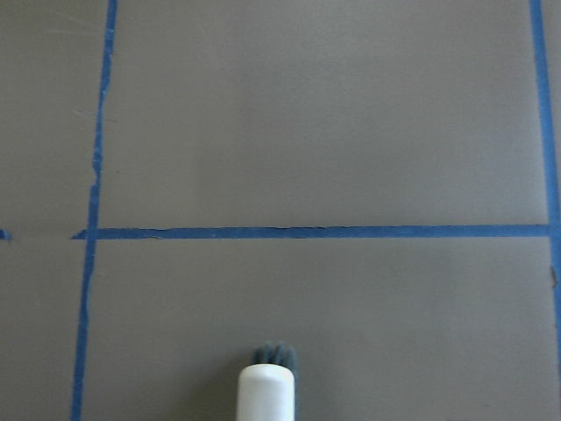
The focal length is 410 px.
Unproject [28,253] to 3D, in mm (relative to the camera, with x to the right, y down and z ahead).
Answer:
(-235, 41, 376)

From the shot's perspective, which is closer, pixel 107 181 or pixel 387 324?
pixel 387 324

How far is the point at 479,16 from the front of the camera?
36.7 cm

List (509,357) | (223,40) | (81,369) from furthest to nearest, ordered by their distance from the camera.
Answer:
(223,40) → (81,369) → (509,357)

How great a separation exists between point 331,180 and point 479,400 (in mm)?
214

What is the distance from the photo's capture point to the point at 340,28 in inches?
14.88

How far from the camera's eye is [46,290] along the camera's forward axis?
1.211ft

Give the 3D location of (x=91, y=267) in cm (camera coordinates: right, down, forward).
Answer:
(-17.3, 5.3, 36.8)

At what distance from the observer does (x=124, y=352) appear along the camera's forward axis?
355 millimetres

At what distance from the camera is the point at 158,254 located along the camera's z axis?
36.4 centimetres

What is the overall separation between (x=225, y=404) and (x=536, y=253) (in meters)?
0.287

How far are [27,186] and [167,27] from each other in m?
0.203

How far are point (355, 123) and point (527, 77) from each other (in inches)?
6.10

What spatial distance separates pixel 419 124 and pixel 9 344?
41.8 cm

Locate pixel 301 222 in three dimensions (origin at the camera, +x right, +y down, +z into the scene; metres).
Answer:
(0.018, 0.012, 0.356)

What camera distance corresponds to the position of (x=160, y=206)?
1.213 feet

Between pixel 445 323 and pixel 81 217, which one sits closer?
pixel 445 323

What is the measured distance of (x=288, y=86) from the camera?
0.374m

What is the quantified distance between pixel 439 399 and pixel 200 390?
0.646 feet

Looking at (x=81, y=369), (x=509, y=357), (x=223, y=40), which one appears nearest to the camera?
(x=509, y=357)

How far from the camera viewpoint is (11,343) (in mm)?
365

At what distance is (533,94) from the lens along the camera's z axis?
35.3cm

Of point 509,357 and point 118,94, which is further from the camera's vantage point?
point 118,94
